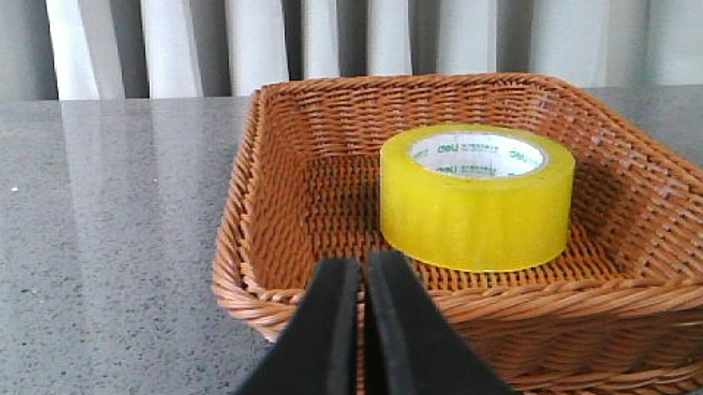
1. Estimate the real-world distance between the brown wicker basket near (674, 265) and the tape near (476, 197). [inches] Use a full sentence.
As the crow flies, the brown wicker basket near (674, 265) to the tape near (476, 197) is 4.0 inches.
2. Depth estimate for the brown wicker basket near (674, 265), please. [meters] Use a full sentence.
The brown wicker basket near (674, 265) is at a depth of 0.355 meters.
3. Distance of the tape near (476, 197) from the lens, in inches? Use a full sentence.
The tape near (476, 197) is at a depth of 14.5 inches.
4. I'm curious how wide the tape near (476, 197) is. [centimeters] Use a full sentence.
The span of the tape near (476, 197) from edge to edge is 10.4 centimeters.
